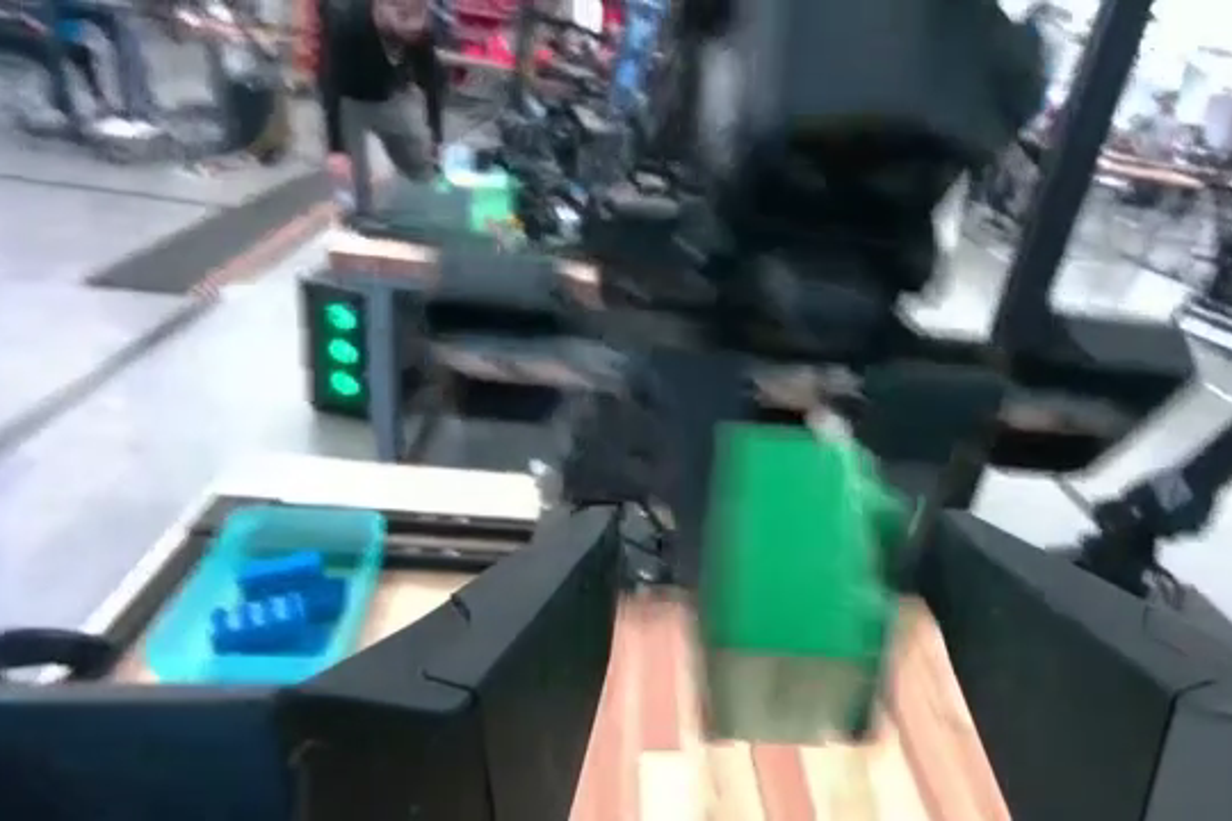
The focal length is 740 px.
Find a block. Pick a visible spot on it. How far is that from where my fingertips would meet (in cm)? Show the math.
Where the fingertips would meet: pixel (789, 546), depth ≈ 11.0 cm
Block: pixel (799, 580), depth ≈ 9.5 cm
Forward = object depth − fingertip depth = 9.5 − 11.0 = -1.5 cm
Right of the fingertips ≈ 0.0 cm
Down from the fingertips ≈ 0.2 cm
Total distance = √(forward² + right² + down²) = √((-1.5)² + 0.0² + 0.2²) = 1.5 cm
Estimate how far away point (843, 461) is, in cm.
10.3
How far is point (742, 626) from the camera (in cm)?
9.2
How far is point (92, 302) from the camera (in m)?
3.037
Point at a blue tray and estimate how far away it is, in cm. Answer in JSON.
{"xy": [274, 596], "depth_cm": 61.4}
